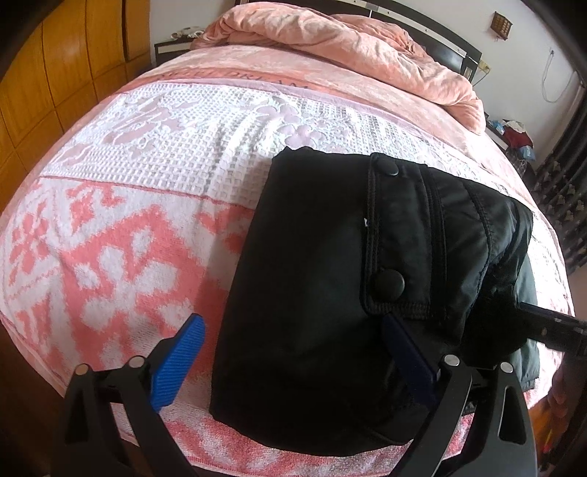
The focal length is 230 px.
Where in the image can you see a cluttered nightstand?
(514, 135)

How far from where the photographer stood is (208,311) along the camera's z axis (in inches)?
6.32

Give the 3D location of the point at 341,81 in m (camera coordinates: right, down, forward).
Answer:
(0.138, -0.495, 0.513)

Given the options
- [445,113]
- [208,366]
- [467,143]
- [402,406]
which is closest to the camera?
[402,406]

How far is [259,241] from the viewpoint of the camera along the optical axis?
0.505 ft

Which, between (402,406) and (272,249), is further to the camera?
(272,249)

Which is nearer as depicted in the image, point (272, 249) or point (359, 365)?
point (359, 365)

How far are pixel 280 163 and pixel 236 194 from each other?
0.182 feet

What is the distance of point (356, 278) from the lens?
120 millimetres

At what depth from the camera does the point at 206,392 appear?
0.128 meters

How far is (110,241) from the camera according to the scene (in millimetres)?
167

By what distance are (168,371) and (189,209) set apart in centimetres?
16.5

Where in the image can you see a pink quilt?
(349, 48)

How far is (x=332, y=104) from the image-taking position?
14.76 inches

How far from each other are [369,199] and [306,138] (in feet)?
0.662

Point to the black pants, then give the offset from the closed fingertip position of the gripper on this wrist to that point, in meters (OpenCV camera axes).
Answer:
(330, 286), offset (0.019, -0.016, -0.013)

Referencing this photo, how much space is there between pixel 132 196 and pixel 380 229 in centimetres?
24.3

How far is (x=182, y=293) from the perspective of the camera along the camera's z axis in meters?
0.163

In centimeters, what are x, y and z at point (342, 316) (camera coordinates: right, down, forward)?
(2.5, 3.3, 11.2)

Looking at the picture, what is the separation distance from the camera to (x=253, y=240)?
160mm
